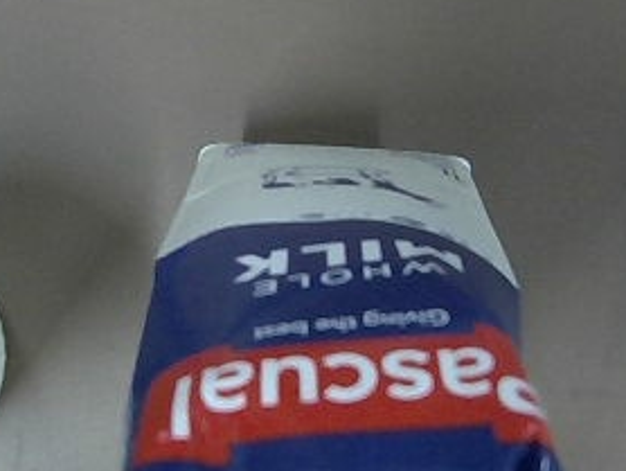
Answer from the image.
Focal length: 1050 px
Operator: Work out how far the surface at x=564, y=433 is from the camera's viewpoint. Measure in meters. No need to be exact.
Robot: 0.33 meters
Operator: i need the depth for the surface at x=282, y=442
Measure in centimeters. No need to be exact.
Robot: 14 centimeters
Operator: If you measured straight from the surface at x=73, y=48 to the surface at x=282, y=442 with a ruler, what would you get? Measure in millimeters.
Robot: 204 millimeters
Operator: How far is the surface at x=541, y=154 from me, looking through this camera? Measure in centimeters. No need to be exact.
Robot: 32 centimeters
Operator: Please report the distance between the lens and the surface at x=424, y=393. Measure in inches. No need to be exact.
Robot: 6 inches
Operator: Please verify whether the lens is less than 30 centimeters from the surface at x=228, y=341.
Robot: Yep
